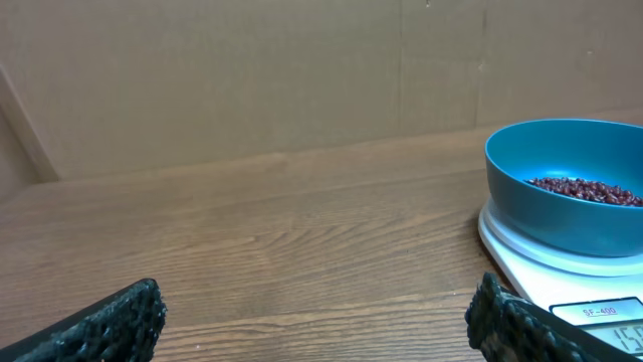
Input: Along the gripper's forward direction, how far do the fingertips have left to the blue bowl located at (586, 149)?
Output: 25.6 cm
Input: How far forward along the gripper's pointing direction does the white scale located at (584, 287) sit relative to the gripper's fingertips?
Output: 12.6 cm
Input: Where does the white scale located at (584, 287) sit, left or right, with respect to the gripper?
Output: right
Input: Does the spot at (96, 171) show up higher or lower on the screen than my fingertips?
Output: higher
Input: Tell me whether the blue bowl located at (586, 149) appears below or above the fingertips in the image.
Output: above
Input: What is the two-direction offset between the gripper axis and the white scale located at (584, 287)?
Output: right: 21.1 cm, down: 11.8 cm
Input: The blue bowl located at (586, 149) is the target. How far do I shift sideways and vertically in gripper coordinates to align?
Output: right: 28.3 cm, down: 4.9 cm
